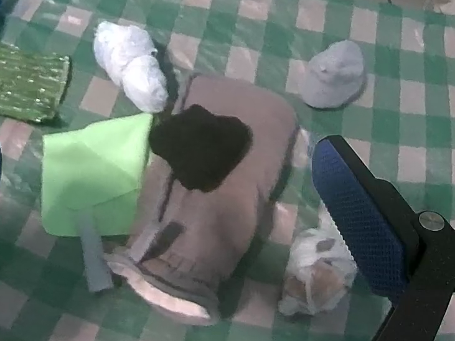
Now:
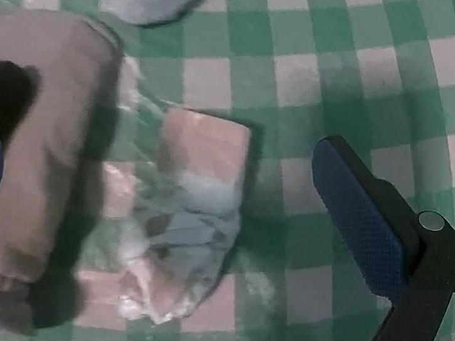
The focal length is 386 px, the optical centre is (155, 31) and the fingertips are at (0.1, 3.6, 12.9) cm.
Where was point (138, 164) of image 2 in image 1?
[300, 207]
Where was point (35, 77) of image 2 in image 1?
[250, 133]
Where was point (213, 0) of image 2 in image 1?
[365, 98]
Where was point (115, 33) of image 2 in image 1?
[296, 110]
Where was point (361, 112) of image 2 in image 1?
[449, 195]
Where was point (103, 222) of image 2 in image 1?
[268, 246]
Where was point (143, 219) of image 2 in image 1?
[314, 241]
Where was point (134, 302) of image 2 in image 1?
[296, 300]
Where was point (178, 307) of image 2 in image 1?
[330, 303]
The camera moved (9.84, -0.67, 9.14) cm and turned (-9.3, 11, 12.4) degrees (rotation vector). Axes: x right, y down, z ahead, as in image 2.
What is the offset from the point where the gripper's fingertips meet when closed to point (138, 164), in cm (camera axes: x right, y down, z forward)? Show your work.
In image 1: (300, 207)
Lens distortion: too large to triangulate
Estimated depth ≈ 22.7 cm
Right of the camera ≈ -1.0 cm
Down from the camera ≈ 8.2 cm
From the fingertips = (right, down, depth) − fingertips = (-1.0, 8.2, 22.7) − (0.1, 3.6, 12.9) = (-1.1, 4.6, 9.8) cm
If I closed now, would that point be between the fingertips? no
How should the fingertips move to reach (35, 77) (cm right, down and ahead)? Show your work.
In image 1: (250, 133)
Lens distortion: too large to triangulate
Estimated depth ≈ 22.1 cm
Right of the camera ≈ -7.1 cm
Down from the camera ≈ 2.7 cm
From the fingertips = (right, down, depth) − fingertips = (-7.1, 2.7, 22.1) − (0.1, 3.6, 12.9) = (-7.2, -0.9, 9.2) cm
If I closed now, would that point be between the fingertips? no
